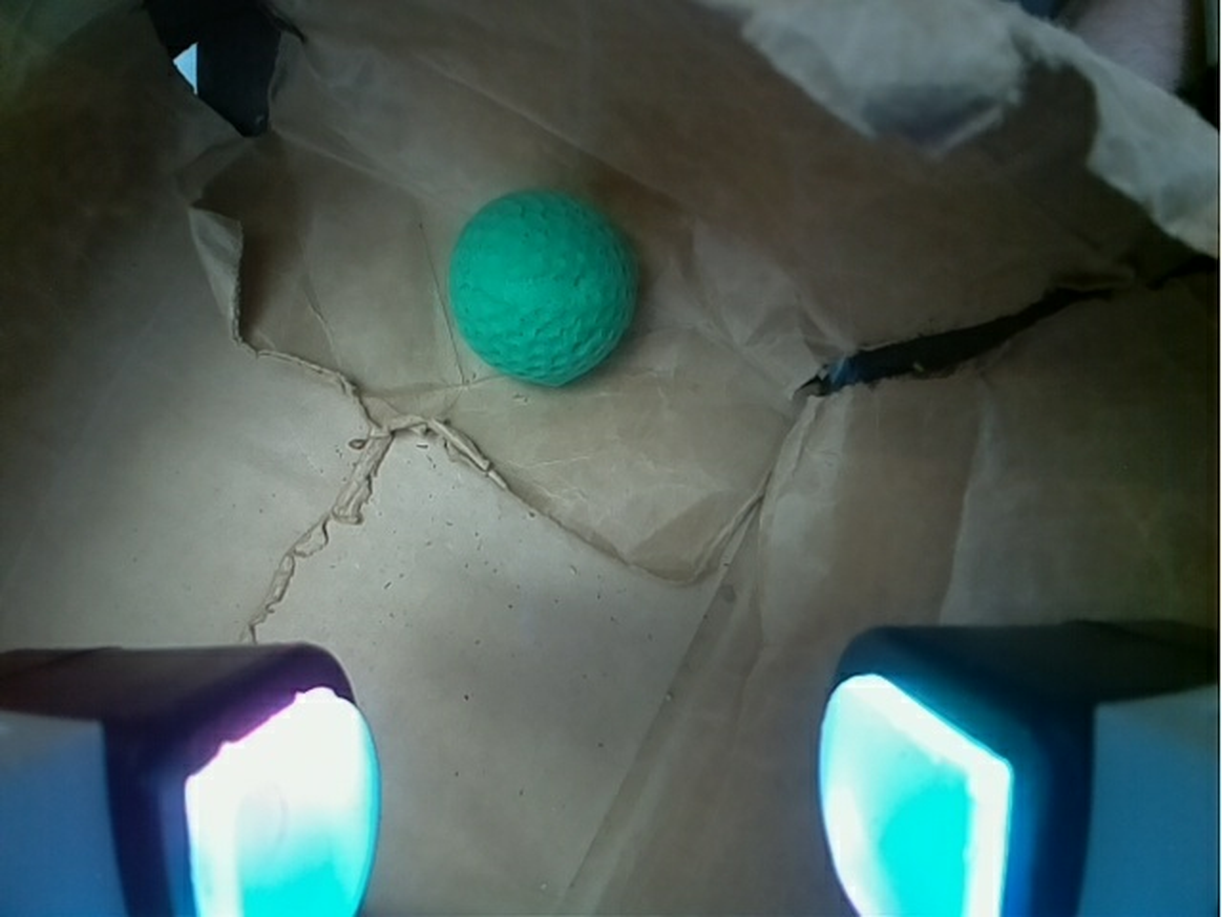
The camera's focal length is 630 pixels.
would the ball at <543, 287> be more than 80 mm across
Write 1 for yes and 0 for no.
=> 0
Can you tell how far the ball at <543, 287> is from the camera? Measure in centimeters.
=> 12.1
